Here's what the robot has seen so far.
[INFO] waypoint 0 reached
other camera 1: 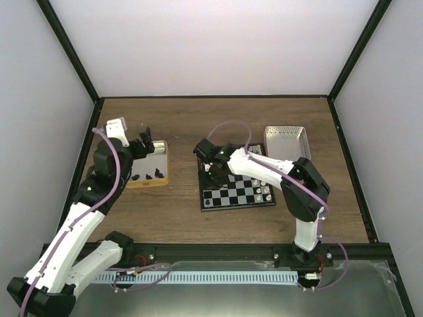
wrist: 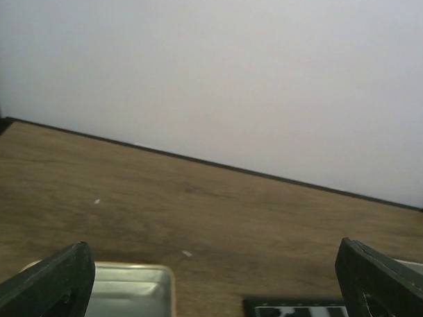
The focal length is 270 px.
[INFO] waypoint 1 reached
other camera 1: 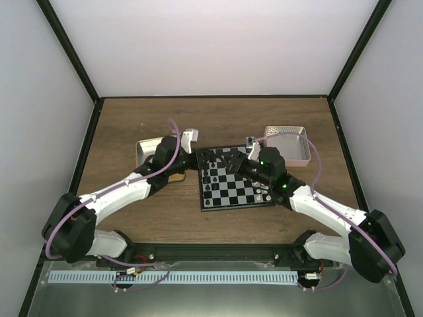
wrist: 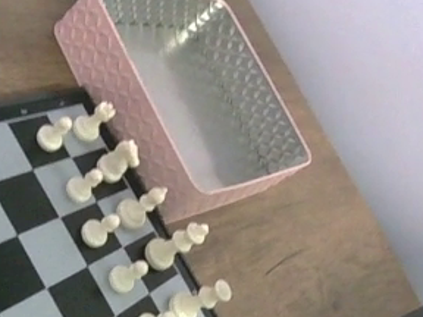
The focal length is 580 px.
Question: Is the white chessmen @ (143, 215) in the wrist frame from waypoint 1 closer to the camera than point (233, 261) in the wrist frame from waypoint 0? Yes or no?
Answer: Yes.

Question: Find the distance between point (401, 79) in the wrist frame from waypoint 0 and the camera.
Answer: 0.554 m.

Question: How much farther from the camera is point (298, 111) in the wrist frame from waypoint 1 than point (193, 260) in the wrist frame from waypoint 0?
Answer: 0.196 m.

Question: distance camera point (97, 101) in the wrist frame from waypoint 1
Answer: 0.399 m.

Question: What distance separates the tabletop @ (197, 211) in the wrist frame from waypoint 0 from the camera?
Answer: 0.534 m.

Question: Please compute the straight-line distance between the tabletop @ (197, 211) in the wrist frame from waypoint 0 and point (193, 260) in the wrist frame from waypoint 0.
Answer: 0.104 m.

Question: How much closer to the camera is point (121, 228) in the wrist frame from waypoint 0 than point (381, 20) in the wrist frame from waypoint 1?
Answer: 0.218 m.

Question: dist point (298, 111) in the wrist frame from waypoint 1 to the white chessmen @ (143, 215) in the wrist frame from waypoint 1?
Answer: 0.342 m.

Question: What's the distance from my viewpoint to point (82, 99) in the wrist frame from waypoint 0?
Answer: 0.566 m.

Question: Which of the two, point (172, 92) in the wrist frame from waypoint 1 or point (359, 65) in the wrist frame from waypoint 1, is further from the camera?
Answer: Point (359, 65) in the wrist frame from waypoint 1.

